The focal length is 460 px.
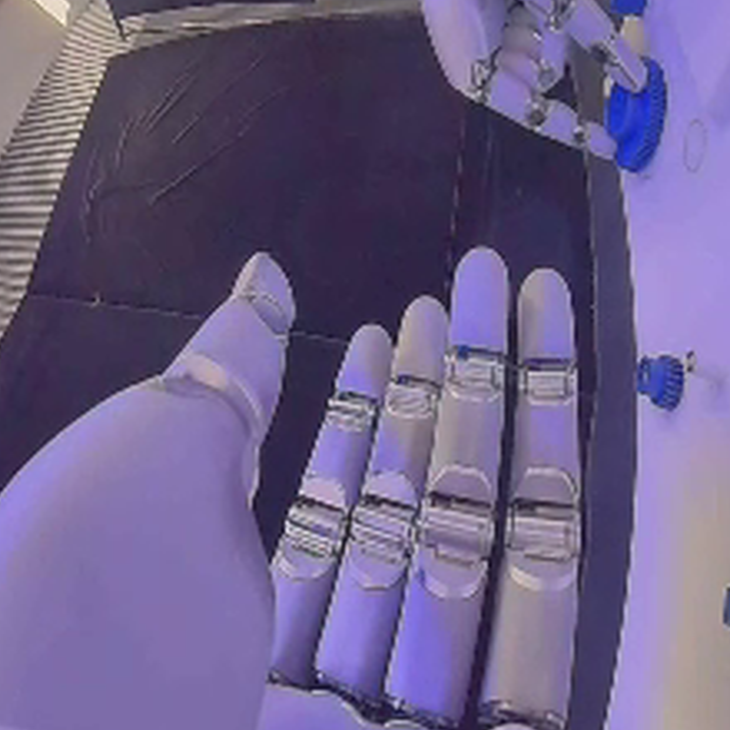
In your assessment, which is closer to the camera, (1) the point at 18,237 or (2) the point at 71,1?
(1) the point at 18,237

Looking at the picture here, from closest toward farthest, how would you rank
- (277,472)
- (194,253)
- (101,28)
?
(277,472), (194,253), (101,28)

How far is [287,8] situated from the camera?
1157 millimetres

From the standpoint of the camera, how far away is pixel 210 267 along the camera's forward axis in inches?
33.75

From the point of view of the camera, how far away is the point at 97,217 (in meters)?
0.952

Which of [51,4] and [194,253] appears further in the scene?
[51,4]

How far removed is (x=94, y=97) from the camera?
113.5 cm

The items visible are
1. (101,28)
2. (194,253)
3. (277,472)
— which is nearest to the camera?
(277,472)

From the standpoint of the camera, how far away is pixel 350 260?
2.712 feet

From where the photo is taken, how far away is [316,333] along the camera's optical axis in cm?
78.2

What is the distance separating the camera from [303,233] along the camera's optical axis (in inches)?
33.77

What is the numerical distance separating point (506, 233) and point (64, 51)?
5.595 ft

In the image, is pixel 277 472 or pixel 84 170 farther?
pixel 84 170

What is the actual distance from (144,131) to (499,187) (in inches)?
34.47

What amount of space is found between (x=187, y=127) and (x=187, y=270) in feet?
1.204

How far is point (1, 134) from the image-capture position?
1.259 metres

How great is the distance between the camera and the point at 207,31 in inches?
45.54

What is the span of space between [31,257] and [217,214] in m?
0.594

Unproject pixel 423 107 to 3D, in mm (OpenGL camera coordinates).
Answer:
(145, 445, -946)

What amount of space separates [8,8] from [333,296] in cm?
230.6

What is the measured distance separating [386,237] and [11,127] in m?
1.519

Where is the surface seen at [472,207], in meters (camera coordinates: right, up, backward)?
(0.209, 0.235, -0.840)

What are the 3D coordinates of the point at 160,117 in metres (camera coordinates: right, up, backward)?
(-0.506, 0.545, -1.039)
